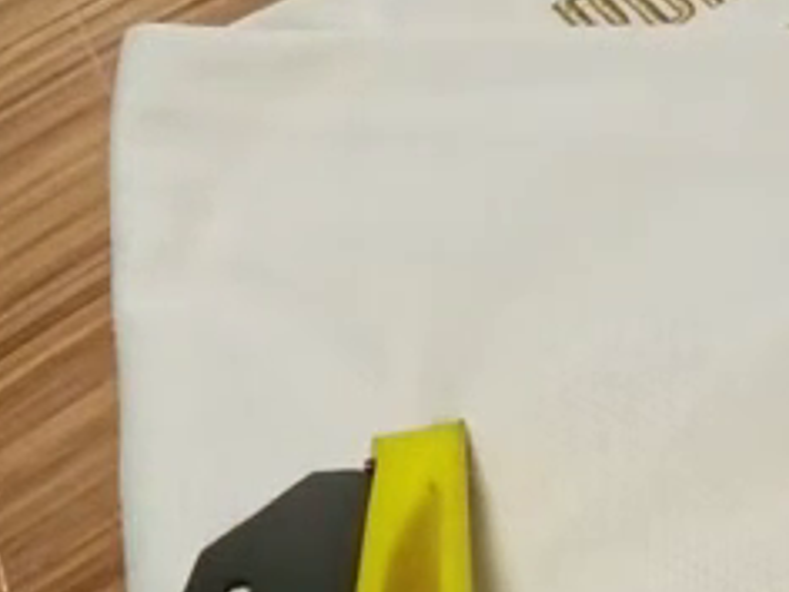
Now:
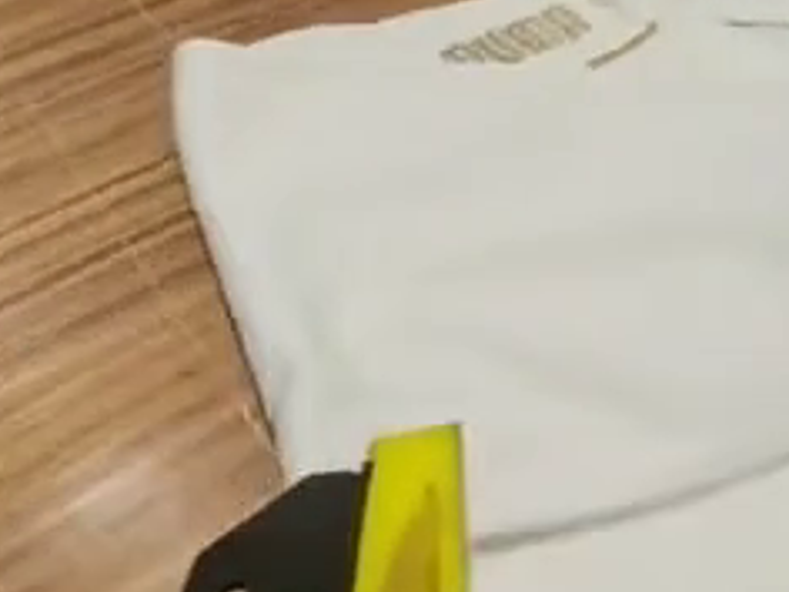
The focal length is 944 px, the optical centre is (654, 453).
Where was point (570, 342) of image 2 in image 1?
[624, 134]
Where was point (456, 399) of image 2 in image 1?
[438, 210]
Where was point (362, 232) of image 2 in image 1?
[356, 11]
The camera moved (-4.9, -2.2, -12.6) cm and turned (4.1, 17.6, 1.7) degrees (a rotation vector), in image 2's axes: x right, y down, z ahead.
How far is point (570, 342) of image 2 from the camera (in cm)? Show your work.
In image 1: (624, 134)
Lens distortion: too large to triangulate
Estimated depth: about 35.2 cm
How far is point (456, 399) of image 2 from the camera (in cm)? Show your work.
In image 1: (438, 210)
Lens distortion: too large to triangulate
Estimated depth: about 32.3 cm
